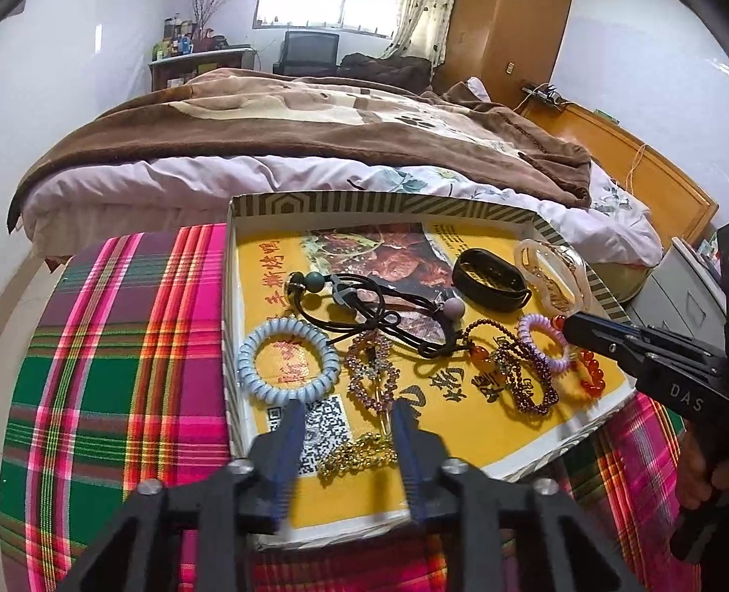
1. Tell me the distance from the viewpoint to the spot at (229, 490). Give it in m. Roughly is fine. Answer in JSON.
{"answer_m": 0.06}
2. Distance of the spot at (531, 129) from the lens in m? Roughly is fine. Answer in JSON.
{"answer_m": 1.21}
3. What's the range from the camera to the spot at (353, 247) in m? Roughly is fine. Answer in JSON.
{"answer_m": 0.25}
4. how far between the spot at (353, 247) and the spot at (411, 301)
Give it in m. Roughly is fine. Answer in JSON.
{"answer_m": 0.07}
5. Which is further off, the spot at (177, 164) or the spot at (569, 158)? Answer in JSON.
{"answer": "spot at (569, 158)"}
